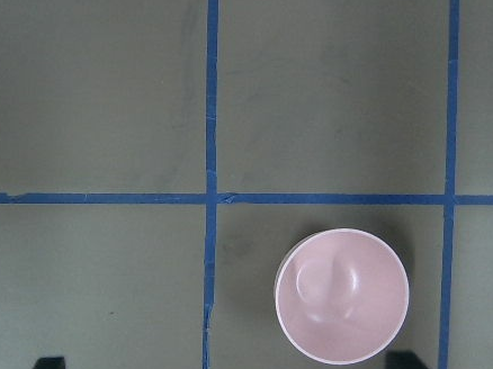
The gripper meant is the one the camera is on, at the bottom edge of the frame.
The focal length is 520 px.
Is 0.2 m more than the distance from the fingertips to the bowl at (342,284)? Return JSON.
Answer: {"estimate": false}
